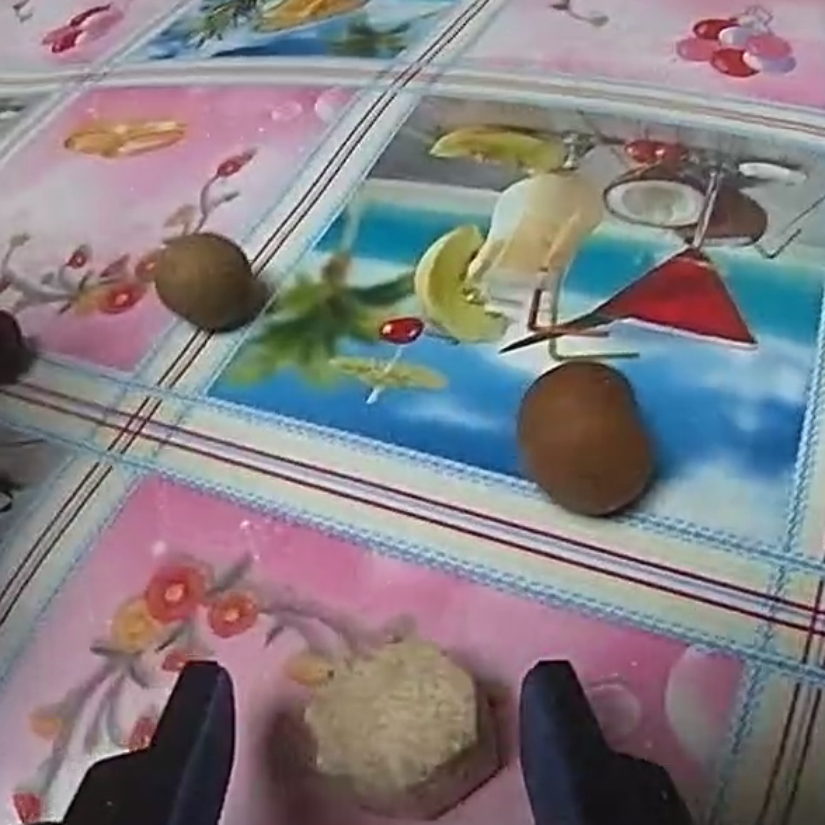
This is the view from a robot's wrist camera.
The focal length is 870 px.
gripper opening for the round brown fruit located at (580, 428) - 0.021 meters.
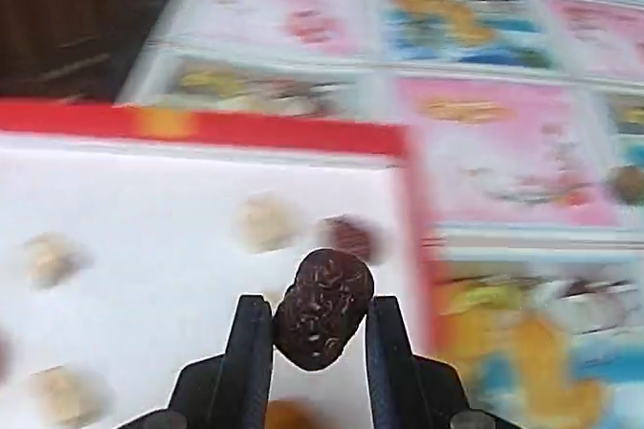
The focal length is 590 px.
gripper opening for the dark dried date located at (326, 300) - 0.016 meters.
